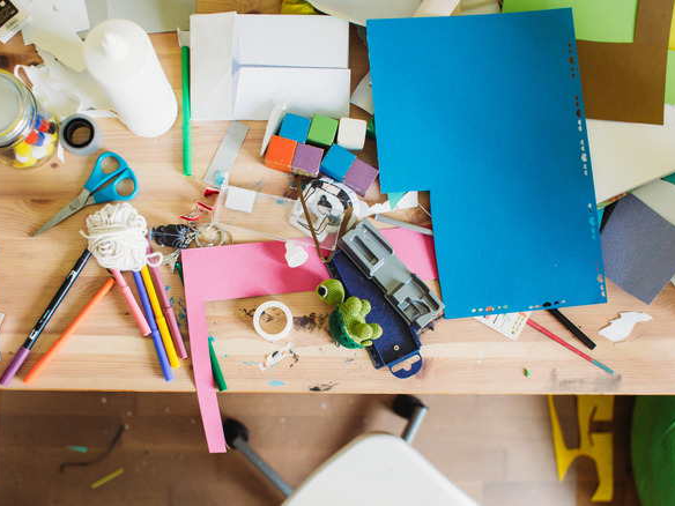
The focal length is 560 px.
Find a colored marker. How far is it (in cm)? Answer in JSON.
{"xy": [44, 319], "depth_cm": 58.8}
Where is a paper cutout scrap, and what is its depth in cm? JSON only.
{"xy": [483, 190], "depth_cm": 60.3}
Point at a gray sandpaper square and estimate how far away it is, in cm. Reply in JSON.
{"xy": [643, 248], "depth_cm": 60.9}
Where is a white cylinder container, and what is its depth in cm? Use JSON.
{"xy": [131, 76], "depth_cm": 50.5}
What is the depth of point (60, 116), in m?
0.618
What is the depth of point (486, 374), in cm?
60.0
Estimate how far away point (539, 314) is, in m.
0.611
